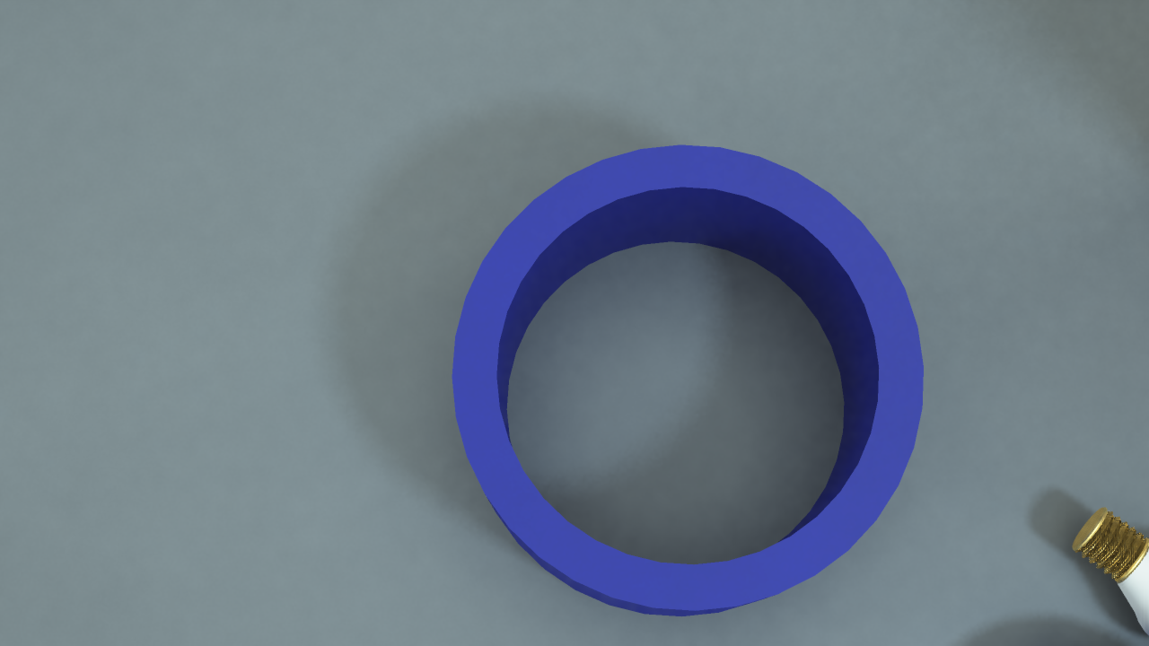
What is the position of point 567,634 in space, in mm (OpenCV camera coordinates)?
(-1, 69, 390)

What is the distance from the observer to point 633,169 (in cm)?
36.0

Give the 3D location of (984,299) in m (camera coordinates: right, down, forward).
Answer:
(0.093, -0.005, 0.404)

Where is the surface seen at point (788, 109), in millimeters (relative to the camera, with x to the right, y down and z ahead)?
(50, -50, 413)

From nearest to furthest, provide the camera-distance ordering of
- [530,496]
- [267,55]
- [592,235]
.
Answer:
[530,496]
[592,235]
[267,55]

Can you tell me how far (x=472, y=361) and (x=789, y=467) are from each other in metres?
0.085

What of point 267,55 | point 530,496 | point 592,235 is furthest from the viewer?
point 267,55

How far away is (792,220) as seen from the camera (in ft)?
1.177

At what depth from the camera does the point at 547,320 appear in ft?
1.324

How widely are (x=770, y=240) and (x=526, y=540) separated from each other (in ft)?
0.285

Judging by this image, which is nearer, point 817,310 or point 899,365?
point 899,365

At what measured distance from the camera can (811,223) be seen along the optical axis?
14.10 inches

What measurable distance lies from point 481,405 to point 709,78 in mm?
109

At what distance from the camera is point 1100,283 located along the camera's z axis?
0.404 metres

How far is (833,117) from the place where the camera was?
41.2 cm

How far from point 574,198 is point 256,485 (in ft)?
0.332

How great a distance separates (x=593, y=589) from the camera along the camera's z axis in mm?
347

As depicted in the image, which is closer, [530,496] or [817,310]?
[530,496]

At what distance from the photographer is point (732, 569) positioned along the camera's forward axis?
1.133ft

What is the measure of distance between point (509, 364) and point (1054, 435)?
0.123 meters

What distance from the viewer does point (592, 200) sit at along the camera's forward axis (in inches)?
14.14

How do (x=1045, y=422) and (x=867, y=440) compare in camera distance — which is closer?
(x=867, y=440)

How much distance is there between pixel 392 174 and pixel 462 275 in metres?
0.029
